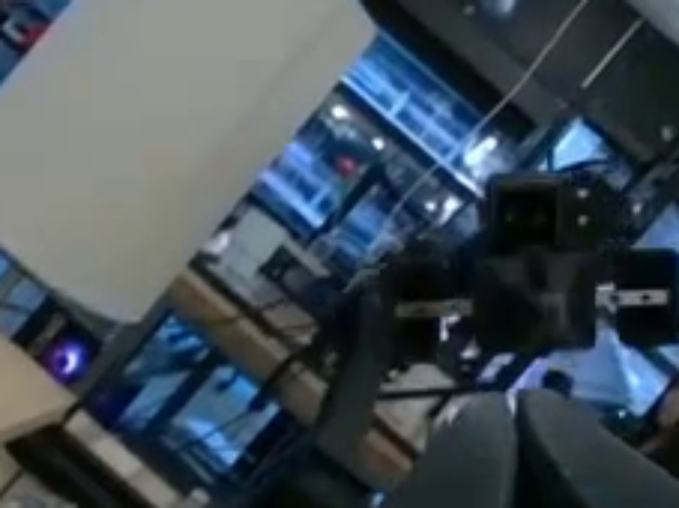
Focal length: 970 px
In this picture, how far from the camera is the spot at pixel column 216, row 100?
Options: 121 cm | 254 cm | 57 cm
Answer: 57 cm
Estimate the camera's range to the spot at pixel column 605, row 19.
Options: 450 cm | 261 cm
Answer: 450 cm
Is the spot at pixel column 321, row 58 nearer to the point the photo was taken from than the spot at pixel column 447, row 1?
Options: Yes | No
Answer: Yes
